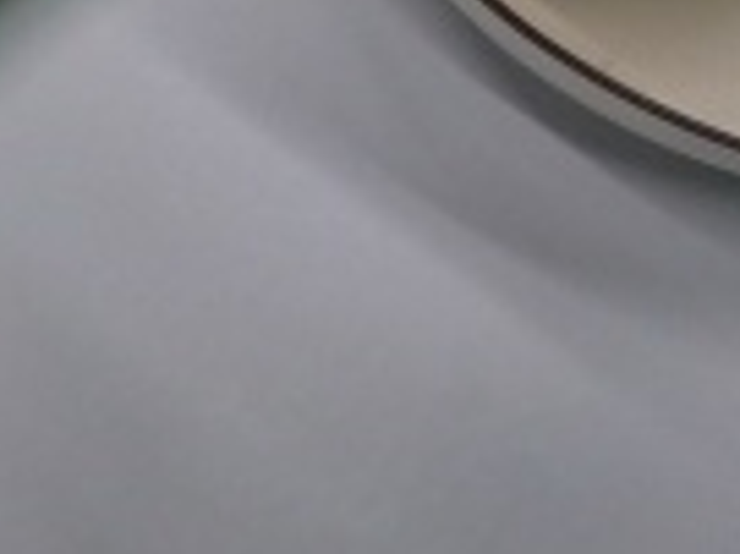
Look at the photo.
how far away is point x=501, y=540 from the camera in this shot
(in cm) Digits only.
17.5
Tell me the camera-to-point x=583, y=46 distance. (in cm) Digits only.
20.3
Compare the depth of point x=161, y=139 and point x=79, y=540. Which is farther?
point x=161, y=139
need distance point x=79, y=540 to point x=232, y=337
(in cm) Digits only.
3.6
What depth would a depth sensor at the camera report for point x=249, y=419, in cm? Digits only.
17.7
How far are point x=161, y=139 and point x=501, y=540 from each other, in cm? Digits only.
8.2
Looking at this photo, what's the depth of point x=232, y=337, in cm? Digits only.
18.2
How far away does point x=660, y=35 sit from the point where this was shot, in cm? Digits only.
21.3
